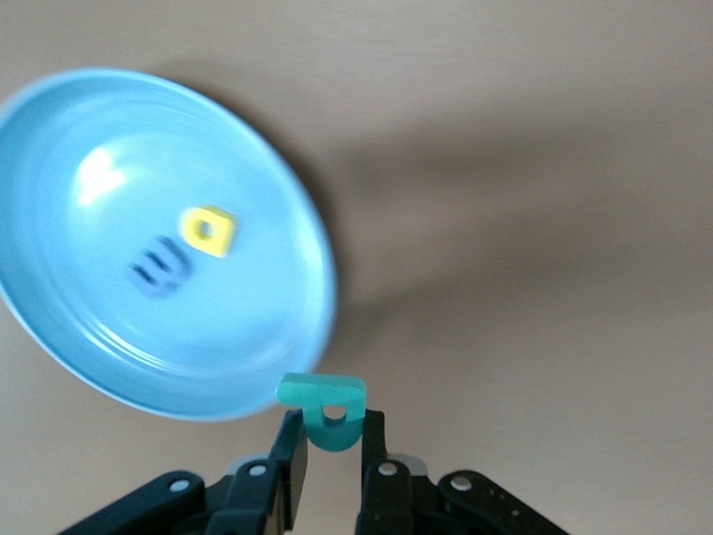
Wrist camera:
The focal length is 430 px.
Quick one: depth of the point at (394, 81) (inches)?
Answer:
7.7 in.
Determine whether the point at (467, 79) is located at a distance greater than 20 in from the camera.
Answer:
No.
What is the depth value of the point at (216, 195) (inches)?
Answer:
8.8 in.
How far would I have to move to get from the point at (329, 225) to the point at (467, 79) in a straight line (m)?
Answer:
0.096 m.
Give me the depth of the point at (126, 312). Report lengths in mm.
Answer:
264 mm.
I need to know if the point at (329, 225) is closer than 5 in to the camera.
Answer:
No.
